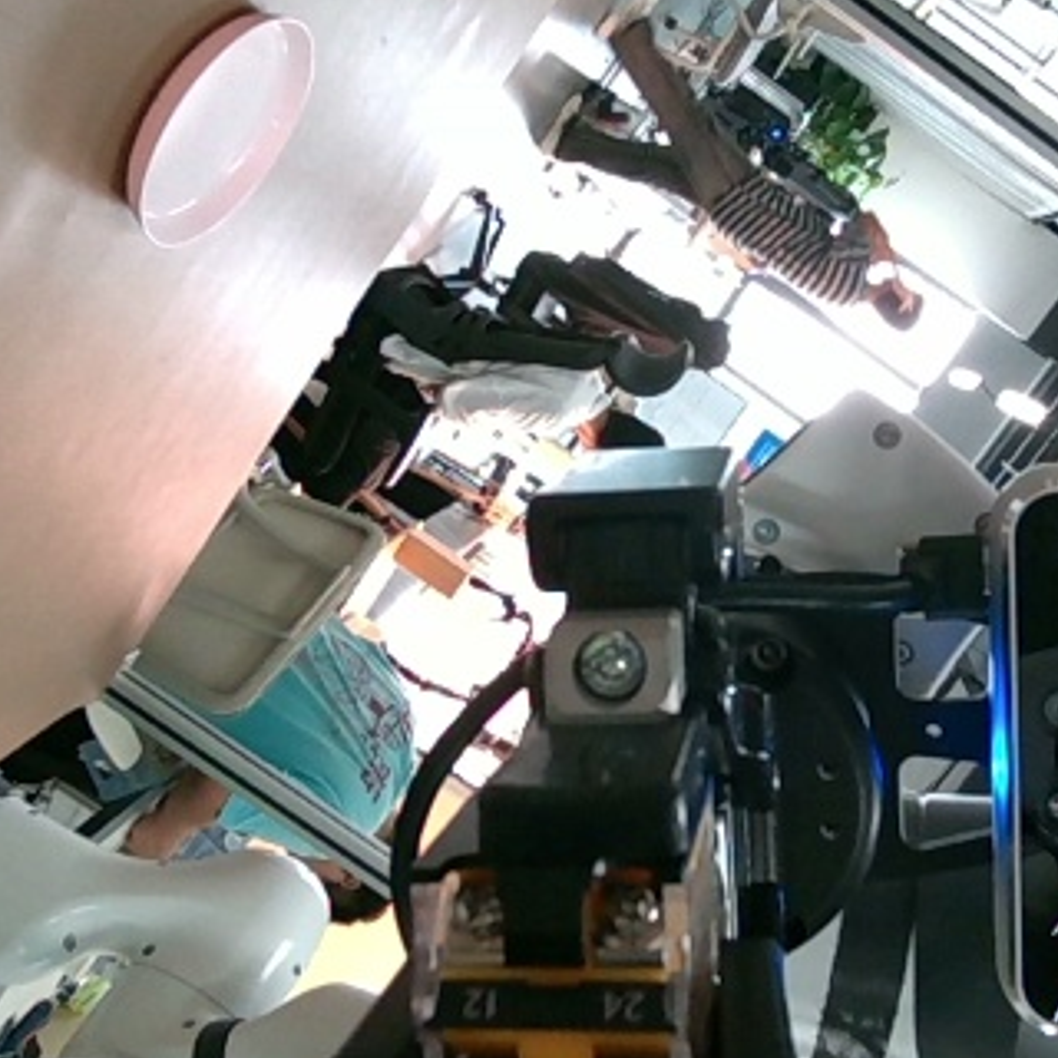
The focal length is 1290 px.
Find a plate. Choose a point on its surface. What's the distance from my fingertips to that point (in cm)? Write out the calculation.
Where the fingertips would meet: at (588, 1011), depth ≈ 16.4 cm
Plate: at (229, 107), depth ≈ 85.8 cm
Ahead = object depth - fingertip depth = 85.8 - 16.4 = 69.4 cm
Right of the fingertips ≈ -28.5 cm
Down from the fingertips ≈ -34.4 cm
Straight-line distance = √(ahead² + right² + down²) = √(69.4² + (-28.5)² + (-34.4)²) = 82.5 cm
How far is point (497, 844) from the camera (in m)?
0.130
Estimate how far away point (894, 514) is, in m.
0.302
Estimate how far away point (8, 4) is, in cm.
62.6
